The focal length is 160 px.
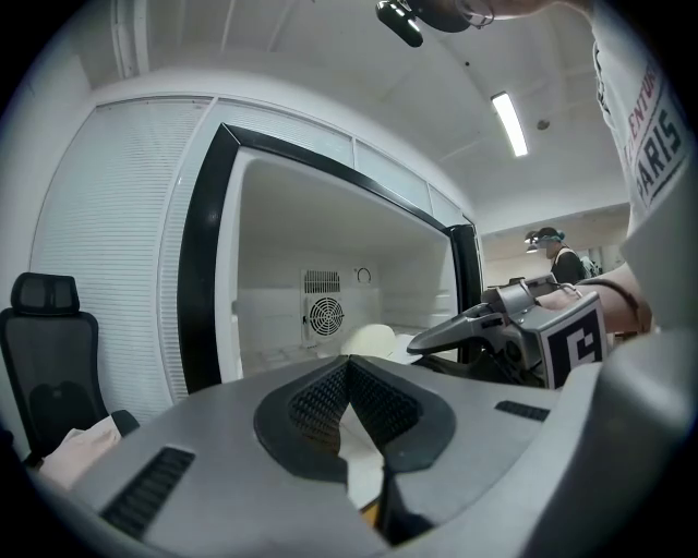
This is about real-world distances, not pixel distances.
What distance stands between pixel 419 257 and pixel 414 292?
0.263 feet

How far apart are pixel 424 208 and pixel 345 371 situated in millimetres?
1932

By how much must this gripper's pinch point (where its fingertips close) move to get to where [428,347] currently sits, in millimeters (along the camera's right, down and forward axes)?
(76, 22, 47)

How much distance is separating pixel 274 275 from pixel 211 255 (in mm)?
219

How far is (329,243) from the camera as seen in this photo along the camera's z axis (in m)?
0.29

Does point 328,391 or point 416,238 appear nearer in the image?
point 328,391

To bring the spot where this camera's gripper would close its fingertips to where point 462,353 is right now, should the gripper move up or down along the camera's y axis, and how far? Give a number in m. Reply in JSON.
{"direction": "down", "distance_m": 0.104}

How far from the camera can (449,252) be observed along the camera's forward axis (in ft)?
1.00

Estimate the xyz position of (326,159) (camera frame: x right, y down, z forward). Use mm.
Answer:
(-20, -107, 131)

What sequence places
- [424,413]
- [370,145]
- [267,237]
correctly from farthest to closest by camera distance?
[370,145], [267,237], [424,413]

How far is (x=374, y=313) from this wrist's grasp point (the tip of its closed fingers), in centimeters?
32.8

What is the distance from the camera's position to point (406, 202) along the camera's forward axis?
210 mm

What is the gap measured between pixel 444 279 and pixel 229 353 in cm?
35.4

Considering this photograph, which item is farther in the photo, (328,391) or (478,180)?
(478,180)

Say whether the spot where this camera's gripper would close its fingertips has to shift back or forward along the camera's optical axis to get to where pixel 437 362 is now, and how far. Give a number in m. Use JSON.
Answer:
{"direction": "forward", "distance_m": 0.049}

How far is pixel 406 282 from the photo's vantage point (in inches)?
14.99

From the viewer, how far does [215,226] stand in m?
0.08

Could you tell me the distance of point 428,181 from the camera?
1.81m

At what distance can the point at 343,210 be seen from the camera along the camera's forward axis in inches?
7.07

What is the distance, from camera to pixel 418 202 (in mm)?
1580

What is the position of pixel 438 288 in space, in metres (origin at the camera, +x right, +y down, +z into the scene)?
(0.188, 0.024, 0.317)

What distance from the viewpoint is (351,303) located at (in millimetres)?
388

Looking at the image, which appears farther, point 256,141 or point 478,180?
point 478,180

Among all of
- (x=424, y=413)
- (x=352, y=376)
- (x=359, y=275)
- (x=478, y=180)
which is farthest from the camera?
(x=478, y=180)

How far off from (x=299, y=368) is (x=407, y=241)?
0.28 metres

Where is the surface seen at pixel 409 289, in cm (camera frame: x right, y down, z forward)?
(14.3, 3.0, 37.2)

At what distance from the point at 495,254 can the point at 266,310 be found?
4498 millimetres
